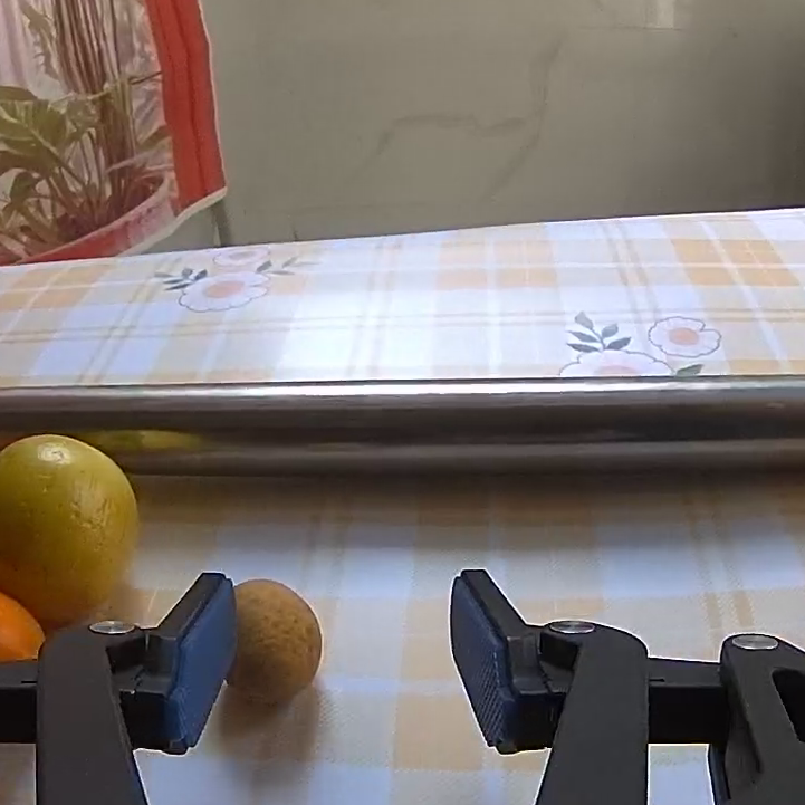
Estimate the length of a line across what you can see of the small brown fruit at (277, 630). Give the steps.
Real span ≈ 2.7 cm
Edges: (271, 703), (281, 583)
Apparent span = √((281 − 271)² + (703 − 583)²) = 120 px
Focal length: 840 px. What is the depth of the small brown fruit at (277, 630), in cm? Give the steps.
Distance = focal length × real span ÷ apparent span = 840 × 2.7 ÷ 120 = 18.9 cm
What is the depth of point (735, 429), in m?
0.211
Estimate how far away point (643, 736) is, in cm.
7.2
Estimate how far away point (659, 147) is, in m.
1.242
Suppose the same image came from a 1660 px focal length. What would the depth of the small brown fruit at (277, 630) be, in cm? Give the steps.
Distance = focal length × real span ÷ apparent span = 1660 × 2.7 ÷ 120 = 37.4 cm
